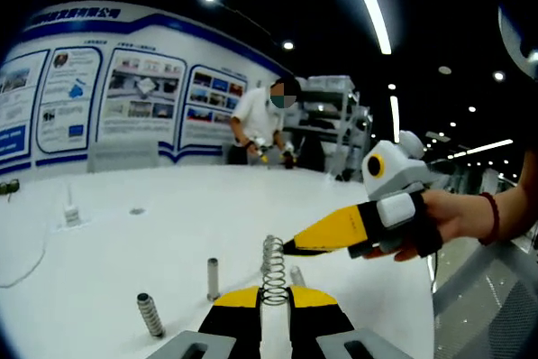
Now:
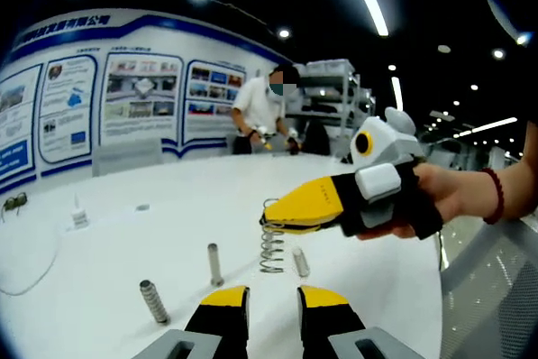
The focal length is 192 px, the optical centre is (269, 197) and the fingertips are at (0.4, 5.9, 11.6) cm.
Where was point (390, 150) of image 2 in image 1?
[402, 175]
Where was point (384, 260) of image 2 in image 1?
[379, 277]
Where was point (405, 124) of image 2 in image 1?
[416, 149]
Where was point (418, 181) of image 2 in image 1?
[426, 208]
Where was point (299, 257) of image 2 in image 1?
[296, 274]
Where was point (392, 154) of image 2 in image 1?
[404, 180]
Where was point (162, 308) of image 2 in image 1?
[158, 322]
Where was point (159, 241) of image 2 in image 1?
[155, 249]
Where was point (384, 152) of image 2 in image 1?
[396, 177]
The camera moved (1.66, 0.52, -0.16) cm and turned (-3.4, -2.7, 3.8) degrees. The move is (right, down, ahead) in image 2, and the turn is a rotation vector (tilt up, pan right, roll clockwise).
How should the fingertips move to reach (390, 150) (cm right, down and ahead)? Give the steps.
Same point in image 1: (402, 175)
Lens distortion: too large to triangulate
Estimated depth ~ 14.9 cm
Right of the camera ~ 11.3 cm
Down from the camera ~ -4.4 cm
From the fingertips = (right, down, depth) - fingertips = (11.3, -4.4, 14.9) - (0.4, 5.9, 11.6) = (10.9, -10.3, 3.3) cm
Between the fingers? no
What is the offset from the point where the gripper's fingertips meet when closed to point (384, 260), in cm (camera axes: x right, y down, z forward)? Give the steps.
Same point in image 1: (379, 277)
Lens distortion: too large to triangulate
Estimated depth ~ 26.7 cm
Right of the camera ~ 19.2 cm
Down from the camera ~ 10.6 cm
From the fingertips = (right, down, depth) - fingertips = (19.2, 10.6, 26.7) - (0.4, 5.9, 11.6) = (18.8, 4.7, 15.1) cm
Between the fingers? no
